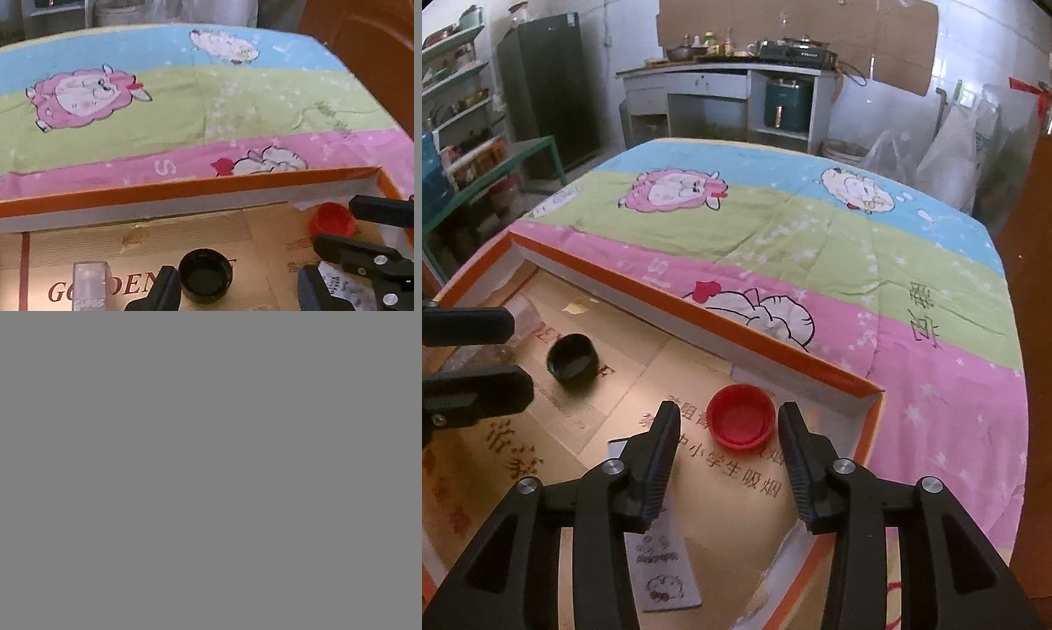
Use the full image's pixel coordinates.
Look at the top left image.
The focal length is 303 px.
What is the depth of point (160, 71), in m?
0.30
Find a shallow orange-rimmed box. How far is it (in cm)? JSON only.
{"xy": [166, 192], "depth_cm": 17.4}
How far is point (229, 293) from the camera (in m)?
0.17
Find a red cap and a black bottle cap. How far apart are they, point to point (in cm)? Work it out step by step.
Red cap: at (330, 218), depth ≈ 20.6 cm
Black bottle cap: at (206, 282), depth ≈ 16.1 cm
Difference in the image plane ≈ 8.8 cm
Depth difference = 20.6 − 16.1 = 4.5 cm
Total distance = √(difference in the image plane² + depth difference²) = √(8.8² + 4.5²) = 9.9 cm
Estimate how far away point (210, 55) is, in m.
0.34
